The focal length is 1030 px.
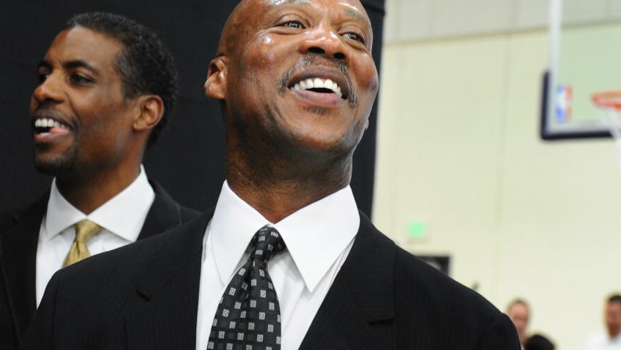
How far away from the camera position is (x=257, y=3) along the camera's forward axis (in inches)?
66.7

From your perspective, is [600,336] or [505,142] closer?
[600,336]

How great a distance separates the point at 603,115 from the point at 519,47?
3238 millimetres

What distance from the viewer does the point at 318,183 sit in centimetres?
161

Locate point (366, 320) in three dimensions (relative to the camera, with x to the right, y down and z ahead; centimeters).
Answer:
(8, 21, 148)

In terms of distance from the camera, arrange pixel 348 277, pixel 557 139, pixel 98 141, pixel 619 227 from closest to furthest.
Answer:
pixel 348 277 < pixel 98 141 < pixel 557 139 < pixel 619 227

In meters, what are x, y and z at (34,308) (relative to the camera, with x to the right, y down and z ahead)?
(-0.53, 0.26, 1.98)

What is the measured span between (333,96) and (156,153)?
95cm

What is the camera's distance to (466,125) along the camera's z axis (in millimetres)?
10940

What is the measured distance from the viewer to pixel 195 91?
254cm

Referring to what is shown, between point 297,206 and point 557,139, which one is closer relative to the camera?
point 297,206

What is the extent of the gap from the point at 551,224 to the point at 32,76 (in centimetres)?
843

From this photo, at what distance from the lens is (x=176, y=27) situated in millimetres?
2509

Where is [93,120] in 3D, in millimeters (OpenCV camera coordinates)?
(-432, -108, 2070)

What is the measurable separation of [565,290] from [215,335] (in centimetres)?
905

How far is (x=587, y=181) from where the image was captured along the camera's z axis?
1004cm

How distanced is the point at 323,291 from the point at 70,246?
0.73m

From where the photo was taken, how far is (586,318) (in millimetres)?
9920

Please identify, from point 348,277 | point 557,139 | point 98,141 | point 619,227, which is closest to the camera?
point 348,277

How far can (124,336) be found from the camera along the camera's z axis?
1.51 m

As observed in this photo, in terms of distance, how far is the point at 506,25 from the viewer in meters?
10.8

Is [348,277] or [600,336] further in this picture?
[600,336]

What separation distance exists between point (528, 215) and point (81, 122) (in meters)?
8.78
